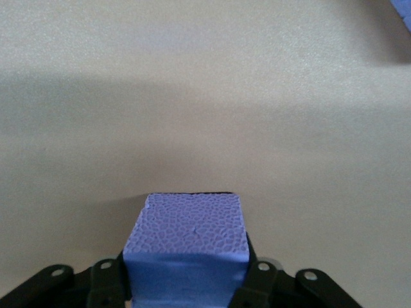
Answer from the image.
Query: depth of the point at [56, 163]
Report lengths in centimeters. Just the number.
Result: 15.5
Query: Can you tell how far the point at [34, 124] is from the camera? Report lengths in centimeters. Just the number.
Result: 14.8
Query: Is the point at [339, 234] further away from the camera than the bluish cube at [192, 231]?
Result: Yep.
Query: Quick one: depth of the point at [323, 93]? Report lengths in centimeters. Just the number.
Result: 15.2
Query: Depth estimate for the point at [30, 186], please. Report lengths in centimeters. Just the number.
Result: 15.9
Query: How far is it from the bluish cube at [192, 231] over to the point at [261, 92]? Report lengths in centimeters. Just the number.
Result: 9.0
